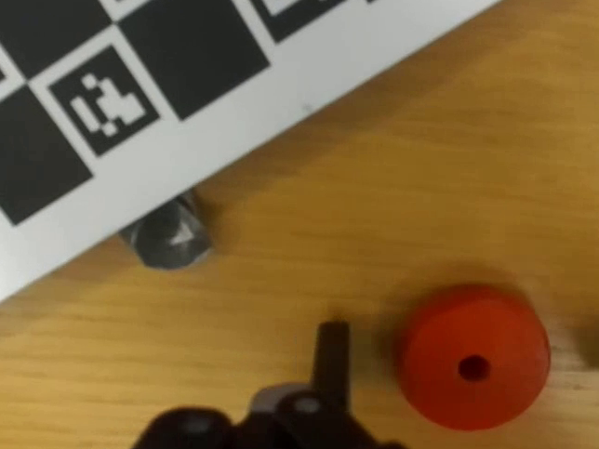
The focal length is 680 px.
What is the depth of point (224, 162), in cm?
12.8
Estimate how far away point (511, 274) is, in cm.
16.2
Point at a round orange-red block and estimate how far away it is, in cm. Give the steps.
Position in the image: (472, 336)
Opposite edges: (394, 357), (550, 357)
Size in the image = 550 - 394 = 156 px
Physical size ≈ 3.6 cm
Distance = focal length × physical size / size in the image = 680 × 3.6 / 156 = 15.7 cm
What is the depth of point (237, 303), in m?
0.164
